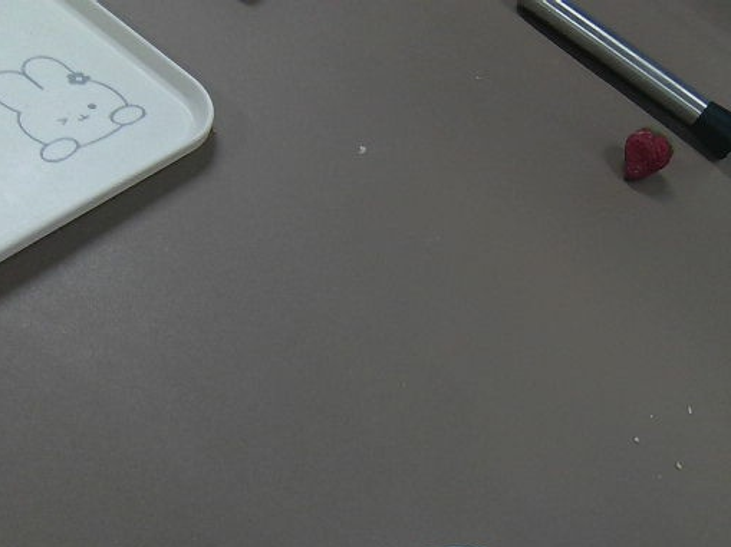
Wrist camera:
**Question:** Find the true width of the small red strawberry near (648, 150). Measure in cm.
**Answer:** 3.0 cm

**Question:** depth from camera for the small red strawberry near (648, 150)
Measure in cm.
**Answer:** 44.6 cm

